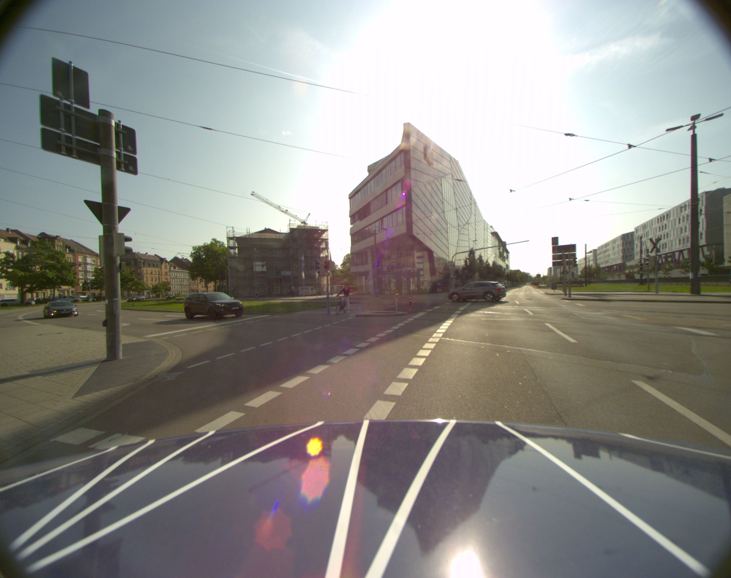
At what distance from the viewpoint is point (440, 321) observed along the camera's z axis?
10865mm

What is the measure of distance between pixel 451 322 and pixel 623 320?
19.6 feet

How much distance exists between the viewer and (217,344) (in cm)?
890

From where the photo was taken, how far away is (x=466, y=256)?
38.6 m

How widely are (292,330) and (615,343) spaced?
33.4ft

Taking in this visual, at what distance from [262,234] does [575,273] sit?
55375 millimetres

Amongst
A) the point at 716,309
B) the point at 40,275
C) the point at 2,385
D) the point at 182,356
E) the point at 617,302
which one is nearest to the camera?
the point at 2,385

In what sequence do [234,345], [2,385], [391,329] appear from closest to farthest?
[2,385] → [234,345] → [391,329]

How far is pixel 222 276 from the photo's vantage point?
7440cm

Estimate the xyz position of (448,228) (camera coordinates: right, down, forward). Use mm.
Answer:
(14435, -11243, 45384)

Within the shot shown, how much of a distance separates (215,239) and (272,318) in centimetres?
7442

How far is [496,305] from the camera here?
57.1 feet

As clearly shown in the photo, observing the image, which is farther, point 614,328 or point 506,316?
point 506,316

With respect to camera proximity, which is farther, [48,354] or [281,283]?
[281,283]

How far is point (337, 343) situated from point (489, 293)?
49.8 feet

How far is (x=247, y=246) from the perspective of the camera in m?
54.0

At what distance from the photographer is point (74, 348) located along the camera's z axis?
8.66 metres

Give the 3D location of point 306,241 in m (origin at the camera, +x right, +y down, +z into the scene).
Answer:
(-13.50, -11.11, 57.02)

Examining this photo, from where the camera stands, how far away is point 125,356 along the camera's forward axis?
7.47 metres

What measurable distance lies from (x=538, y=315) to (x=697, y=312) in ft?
20.3

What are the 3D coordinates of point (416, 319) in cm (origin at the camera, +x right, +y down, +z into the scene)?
(230, 128, 1182)

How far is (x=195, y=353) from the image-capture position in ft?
25.3
